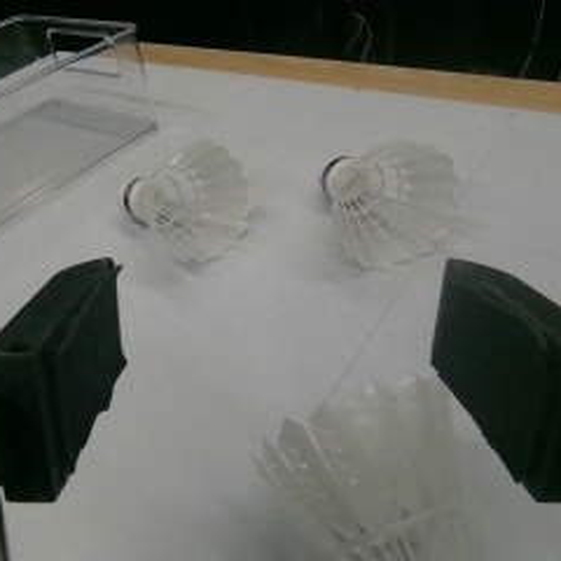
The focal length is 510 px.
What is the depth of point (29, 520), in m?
0.180
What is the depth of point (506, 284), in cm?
8.6
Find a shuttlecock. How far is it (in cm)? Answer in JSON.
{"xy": [375, 475], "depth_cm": 12.9}
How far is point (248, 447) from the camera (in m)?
0.189
